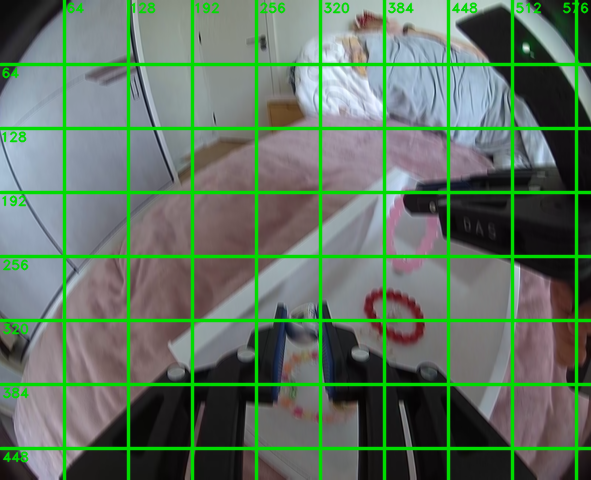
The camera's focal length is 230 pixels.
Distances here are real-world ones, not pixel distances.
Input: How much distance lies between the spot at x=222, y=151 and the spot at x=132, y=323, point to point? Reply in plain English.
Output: The Euclidean distance from the spot at x=222, y=151 to the spot at x=132, y=323 measures 206.0 centimeters.
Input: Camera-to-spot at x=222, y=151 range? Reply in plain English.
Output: The distance between the camera and the spot at x=222, y=151 comes out to 190.4 centimeters.
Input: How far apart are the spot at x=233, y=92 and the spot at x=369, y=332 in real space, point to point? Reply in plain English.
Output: Taking depth into account, the spot at x=233, y=92 and the spot at x=369, y=332 are 218.4 centimeters apart.
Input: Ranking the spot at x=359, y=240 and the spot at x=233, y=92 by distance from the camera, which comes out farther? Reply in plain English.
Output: Comparing the spot at x=233, y=92 and the spot at x=359, y=240, the more distant object is the spot at x=233, y=92.
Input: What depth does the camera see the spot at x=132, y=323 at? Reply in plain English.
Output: The estimated depth of the spot at x=132, y=323 from the camera is 20.7 centimeters.
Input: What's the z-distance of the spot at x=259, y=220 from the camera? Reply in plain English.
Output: From the viewpoint of this photo, the spot at x=259, y=220 is 30.5 centimeters away.
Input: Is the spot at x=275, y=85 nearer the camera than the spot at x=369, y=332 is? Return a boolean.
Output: False
